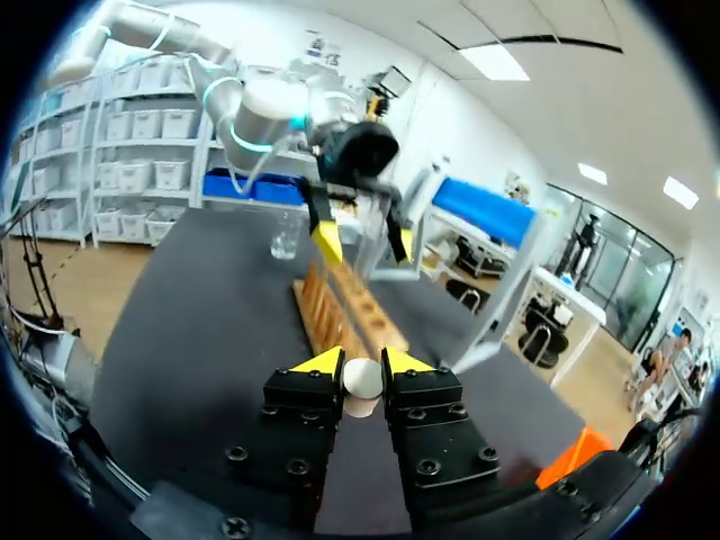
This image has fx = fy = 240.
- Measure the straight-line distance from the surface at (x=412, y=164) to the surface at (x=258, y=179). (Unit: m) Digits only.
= 1.84
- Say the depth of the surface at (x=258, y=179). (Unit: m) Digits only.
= 1.92
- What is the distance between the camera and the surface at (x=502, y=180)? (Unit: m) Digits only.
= 3.64
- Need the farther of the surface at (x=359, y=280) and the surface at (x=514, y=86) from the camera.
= surface at (x=514, y=86)
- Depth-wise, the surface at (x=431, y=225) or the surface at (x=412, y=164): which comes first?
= surface at (x=412, y=164)
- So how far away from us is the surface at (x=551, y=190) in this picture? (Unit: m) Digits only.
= 4.39
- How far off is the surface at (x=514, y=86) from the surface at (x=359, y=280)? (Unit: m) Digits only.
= 3.19
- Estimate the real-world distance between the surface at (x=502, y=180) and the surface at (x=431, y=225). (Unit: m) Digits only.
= 1.89
